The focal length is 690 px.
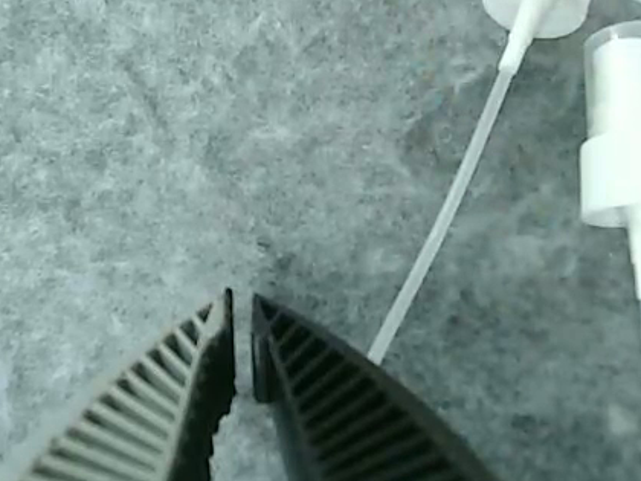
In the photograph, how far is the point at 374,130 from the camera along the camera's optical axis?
151 mm

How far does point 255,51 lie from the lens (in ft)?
0.510

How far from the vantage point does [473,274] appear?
14.3 cm

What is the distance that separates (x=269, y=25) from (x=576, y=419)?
0.106 m

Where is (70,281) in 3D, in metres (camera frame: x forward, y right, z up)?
(0.147, -0.054, -0.009)

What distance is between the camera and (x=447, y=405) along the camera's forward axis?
138mm

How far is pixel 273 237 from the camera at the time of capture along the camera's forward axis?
14.7 centimetres

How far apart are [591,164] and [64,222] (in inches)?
4.35

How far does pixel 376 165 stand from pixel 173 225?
0.046 metres

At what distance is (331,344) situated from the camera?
116mm

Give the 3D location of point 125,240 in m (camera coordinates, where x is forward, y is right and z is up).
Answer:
(0.148, -0.042, 0.000)

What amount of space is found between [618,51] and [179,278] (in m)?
0.102

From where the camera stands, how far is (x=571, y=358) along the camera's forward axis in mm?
139

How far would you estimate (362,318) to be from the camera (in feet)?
0.468

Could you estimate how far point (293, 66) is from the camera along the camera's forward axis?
0.507ft

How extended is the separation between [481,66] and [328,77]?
0.034 metres

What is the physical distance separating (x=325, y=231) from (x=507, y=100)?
4.9 cm

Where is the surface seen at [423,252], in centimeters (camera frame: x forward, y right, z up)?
(14.4, 2.2, -0.3)
